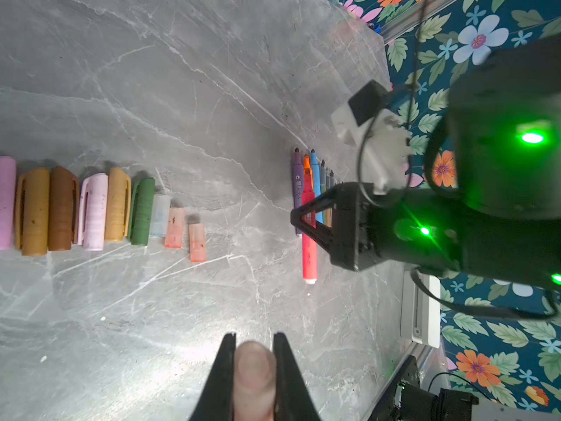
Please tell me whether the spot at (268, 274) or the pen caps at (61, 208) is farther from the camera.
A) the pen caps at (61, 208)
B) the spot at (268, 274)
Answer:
B)
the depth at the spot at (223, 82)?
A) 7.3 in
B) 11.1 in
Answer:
B)
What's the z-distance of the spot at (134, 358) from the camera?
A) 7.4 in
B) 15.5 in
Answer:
A)
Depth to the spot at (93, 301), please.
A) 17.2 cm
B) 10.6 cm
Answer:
A)
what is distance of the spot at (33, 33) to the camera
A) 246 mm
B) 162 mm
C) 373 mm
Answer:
B)
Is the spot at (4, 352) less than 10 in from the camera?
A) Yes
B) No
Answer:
A)
